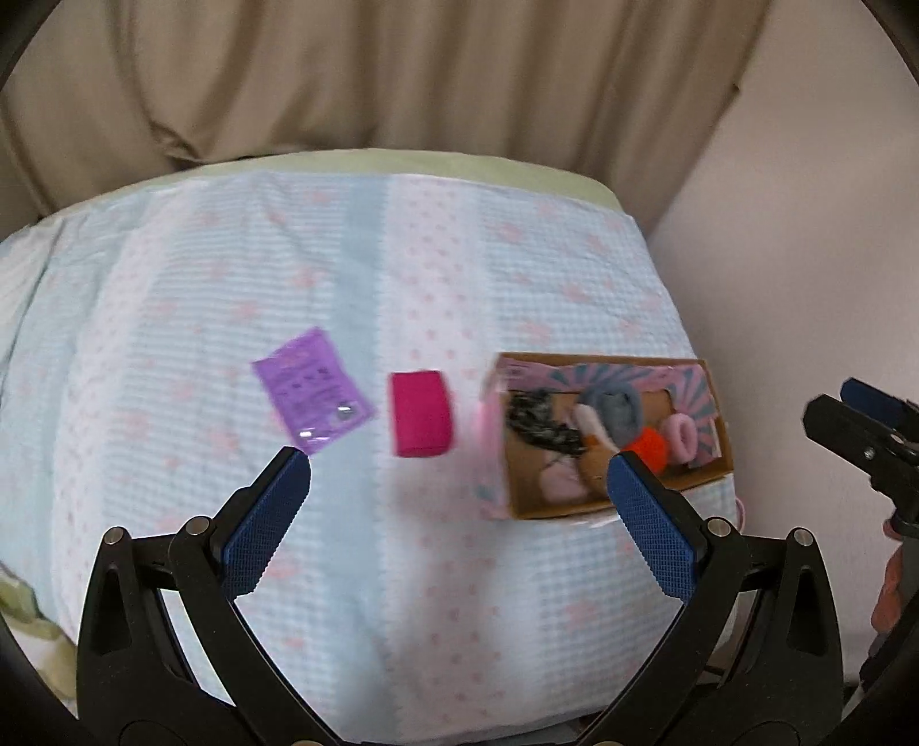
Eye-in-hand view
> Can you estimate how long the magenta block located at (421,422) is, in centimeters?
Approx. 11 cm.
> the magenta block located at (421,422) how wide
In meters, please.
Approx. 0.07 m.
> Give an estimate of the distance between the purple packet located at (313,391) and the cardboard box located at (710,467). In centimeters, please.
Approx. 55 cm.
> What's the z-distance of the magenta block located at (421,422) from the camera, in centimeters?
Approx. 40 cm.
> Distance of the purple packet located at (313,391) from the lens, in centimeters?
Approx. 44 cm.
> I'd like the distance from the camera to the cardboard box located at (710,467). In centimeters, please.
Approx. 37 cm.
